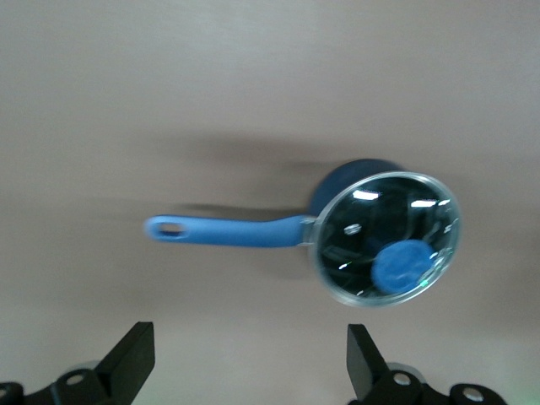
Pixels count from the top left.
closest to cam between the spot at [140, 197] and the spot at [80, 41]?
The spot at [80, 41].

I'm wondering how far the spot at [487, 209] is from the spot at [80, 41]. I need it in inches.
Roughly 21.9 inches.

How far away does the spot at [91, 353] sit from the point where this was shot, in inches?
Roughly 20.0 inches.

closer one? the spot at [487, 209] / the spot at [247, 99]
The spot at [247, 99].

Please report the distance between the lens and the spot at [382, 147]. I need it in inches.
Roughly 16.5 inches.

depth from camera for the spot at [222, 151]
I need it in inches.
Roughly 16.0 inches.

